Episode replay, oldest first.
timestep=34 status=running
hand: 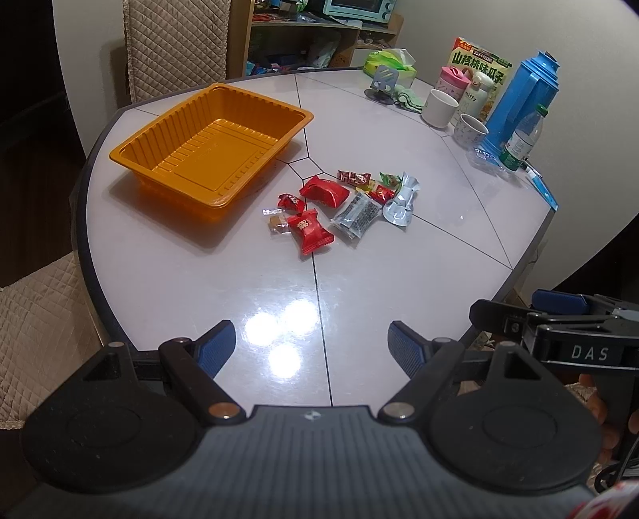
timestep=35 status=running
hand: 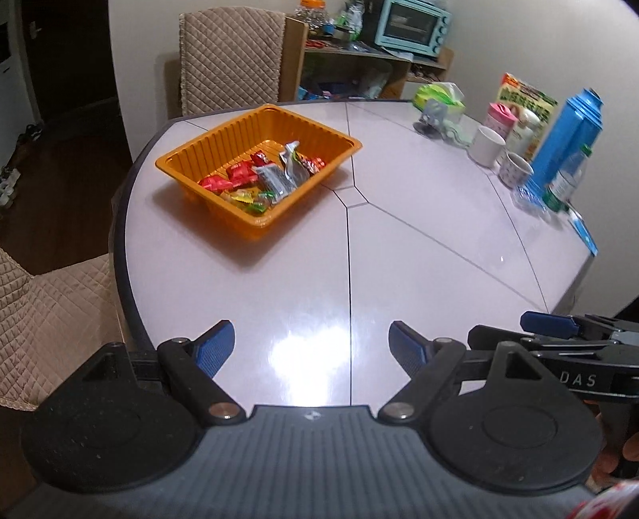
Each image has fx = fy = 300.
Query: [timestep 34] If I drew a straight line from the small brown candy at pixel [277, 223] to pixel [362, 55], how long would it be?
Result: I'd say 137.4 cm.
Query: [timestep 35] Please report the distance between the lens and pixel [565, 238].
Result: Estimated at 56.6 cm.
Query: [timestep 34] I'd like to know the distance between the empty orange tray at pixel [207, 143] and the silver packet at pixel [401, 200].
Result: I'd say 34.8 cm.
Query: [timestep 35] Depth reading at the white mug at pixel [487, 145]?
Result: It's roughly 62.8 cm from the lens.
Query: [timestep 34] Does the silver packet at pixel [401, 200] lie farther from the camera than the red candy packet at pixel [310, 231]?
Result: Yes
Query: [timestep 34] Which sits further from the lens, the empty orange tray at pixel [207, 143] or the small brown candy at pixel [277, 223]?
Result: Probably the empty orange tray.
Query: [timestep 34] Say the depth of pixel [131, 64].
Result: Pixel [131, 64] sits about 81.9 cm away.
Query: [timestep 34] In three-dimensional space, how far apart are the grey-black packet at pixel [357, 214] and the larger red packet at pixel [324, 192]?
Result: It comes to 5.8 cm.
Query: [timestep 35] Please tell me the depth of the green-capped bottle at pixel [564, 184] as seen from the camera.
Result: The depth is 50.2 cm.
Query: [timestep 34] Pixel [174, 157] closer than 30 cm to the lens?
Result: No
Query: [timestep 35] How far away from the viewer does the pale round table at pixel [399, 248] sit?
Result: About 44.3 cm.
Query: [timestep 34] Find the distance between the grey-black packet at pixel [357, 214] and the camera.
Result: It's 42.4 cm away.
